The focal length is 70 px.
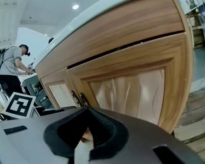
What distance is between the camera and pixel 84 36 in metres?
0.117

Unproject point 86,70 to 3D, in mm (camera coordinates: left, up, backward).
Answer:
(35, 27, -153)

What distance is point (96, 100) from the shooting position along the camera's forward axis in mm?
198

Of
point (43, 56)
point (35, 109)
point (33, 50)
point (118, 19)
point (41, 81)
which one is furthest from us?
point (33, 50)

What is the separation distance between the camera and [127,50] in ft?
0.357

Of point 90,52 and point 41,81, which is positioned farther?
point 41,81

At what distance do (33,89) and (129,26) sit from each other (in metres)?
1.114

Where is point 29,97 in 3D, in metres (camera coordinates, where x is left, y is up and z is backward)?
(0.182, -0.048, -0.117)

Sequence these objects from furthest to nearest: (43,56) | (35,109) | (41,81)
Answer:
(41,81) > (43,56) > (35,109)

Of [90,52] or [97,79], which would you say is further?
[97,79]

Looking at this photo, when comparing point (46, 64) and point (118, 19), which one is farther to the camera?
point (46, 64)

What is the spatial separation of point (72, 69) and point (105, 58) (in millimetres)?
95

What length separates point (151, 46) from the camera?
0.305 feet

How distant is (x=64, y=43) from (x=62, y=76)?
10.5 cm

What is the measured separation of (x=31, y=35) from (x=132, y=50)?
16.186 feet

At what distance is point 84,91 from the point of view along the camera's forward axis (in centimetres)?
19.0

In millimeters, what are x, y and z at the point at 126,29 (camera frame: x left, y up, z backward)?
(-41, 81, -91)

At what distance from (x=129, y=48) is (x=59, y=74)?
0.697ft

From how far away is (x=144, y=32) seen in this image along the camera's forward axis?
0.279 ft

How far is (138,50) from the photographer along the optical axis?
0.103 meters

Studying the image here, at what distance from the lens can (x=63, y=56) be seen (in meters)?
0.159

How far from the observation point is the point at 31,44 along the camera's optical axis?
208.1 centimetres

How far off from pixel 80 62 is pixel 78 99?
127 millimetres
